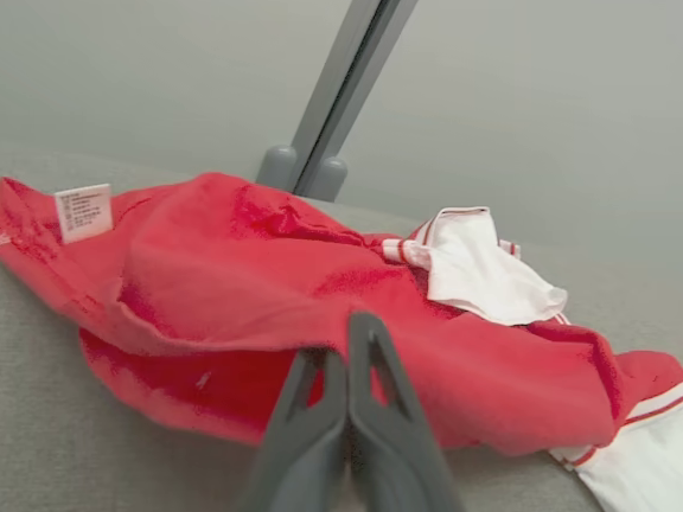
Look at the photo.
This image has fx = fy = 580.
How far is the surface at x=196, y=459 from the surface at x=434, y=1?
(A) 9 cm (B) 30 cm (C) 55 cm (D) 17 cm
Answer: (C) 55 cm
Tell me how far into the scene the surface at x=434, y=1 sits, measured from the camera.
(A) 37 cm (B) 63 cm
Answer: (B) 63 cm
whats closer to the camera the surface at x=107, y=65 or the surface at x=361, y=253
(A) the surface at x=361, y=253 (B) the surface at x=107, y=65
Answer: (A) the surface at x=361, y=253
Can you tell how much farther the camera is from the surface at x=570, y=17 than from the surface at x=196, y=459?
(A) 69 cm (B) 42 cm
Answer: (B) 42 cm
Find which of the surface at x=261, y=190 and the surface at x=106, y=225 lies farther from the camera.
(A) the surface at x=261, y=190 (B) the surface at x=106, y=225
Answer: (A) the surface at x=261, y=190
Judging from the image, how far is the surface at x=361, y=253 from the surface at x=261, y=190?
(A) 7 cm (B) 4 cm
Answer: (A) 7 cm
